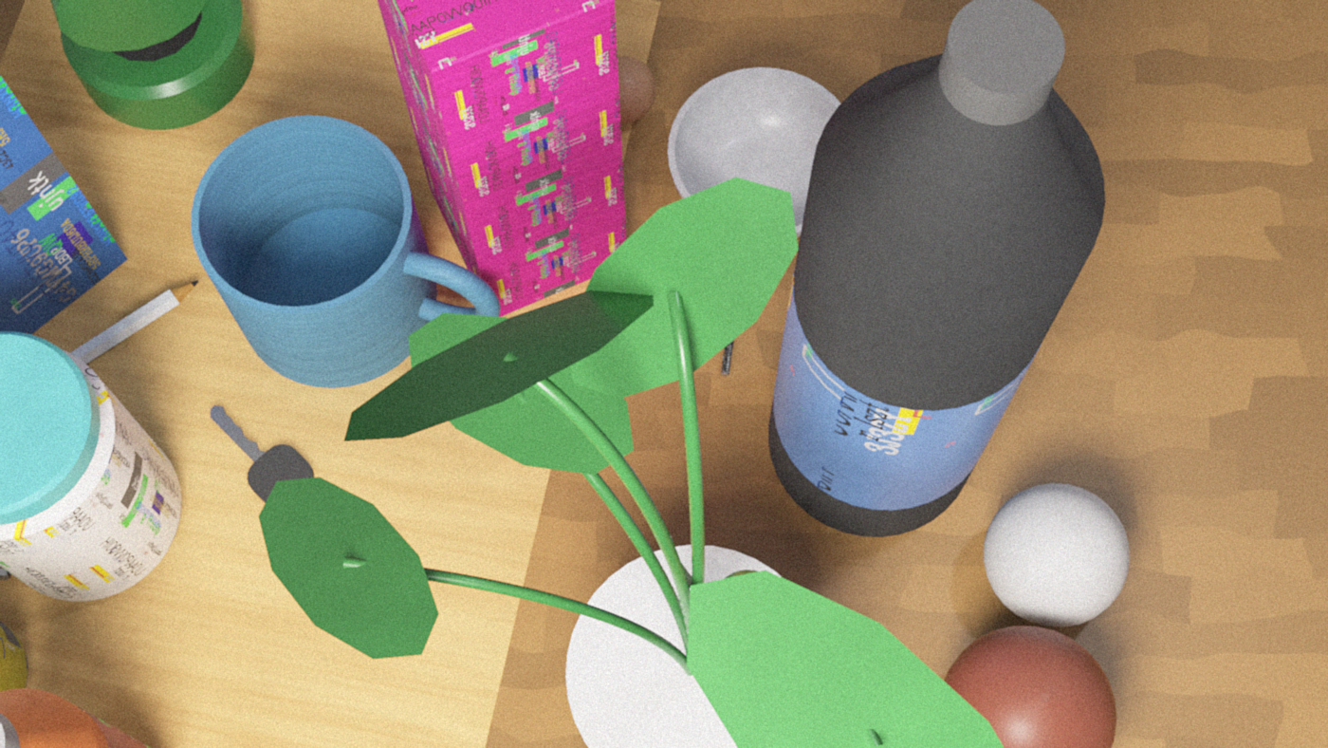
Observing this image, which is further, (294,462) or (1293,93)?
(1293,93)

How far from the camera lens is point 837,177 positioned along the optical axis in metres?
0.502

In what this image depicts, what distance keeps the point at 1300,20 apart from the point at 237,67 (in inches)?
19.38

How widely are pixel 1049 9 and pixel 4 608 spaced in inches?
21.06

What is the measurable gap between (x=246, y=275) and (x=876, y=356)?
0.330 meters

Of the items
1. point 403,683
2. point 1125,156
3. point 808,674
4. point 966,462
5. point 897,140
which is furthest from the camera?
point 1125,156

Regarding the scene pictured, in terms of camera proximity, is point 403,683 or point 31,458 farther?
point 403,683

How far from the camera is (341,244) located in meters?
0.759

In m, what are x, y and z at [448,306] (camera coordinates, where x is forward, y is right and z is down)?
(0.726, -0.091, -0.029)

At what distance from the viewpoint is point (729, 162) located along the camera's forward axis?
774 mm

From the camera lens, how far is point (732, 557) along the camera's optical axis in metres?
0.626

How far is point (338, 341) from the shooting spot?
2.275 feet

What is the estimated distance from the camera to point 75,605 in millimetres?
705

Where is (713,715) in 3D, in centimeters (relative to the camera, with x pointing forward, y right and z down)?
(60.6, 1.8, 12.0)

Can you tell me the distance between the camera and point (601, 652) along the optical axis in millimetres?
614

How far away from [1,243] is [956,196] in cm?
40.6

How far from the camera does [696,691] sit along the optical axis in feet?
1.997
